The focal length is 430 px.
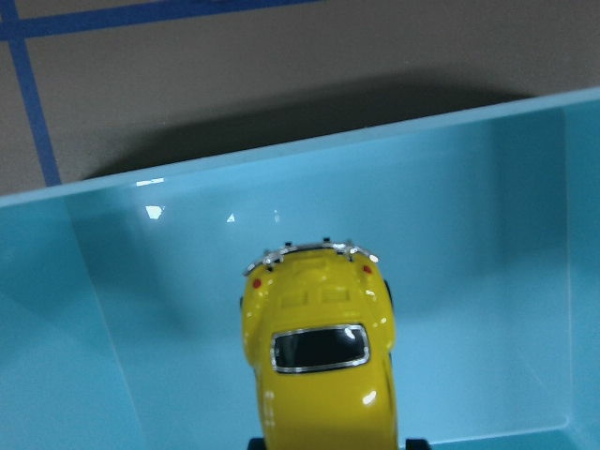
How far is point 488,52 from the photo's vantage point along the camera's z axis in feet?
0.779

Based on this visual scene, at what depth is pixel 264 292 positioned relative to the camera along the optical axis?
0.132 m

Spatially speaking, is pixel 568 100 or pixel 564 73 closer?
pixel 568 100

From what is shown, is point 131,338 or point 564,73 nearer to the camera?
point 564,73

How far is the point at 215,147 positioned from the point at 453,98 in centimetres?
13.9

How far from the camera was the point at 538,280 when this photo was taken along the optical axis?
27.0 centimetres

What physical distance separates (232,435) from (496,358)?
191mm

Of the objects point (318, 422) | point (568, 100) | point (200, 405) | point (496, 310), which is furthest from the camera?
point (200, 405)

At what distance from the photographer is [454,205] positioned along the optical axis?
25.9cm

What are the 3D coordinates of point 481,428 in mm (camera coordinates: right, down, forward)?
(128, 143, 303)

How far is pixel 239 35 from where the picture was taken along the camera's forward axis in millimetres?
239

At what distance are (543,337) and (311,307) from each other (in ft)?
0.735

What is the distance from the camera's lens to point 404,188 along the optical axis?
25.7cm

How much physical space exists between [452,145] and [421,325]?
116 mm

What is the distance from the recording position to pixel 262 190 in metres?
0.260

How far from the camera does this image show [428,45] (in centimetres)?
23.7

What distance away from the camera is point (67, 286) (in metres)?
0.257

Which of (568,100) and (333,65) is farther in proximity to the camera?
(333,65)

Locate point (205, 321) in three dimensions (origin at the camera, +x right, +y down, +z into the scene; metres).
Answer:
(-0.061, 0.063, 0.285)

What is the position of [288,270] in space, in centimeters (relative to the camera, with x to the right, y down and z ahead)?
(-0.3, 1.4, 13.3)

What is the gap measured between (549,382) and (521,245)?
102 mm

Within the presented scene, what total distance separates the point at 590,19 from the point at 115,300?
0.322 m

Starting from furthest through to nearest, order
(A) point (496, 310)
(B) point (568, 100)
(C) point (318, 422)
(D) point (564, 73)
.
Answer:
(A) point (496, 310), (D) point (564, 73), (B) point (568, 100), (C) point (318, 422)
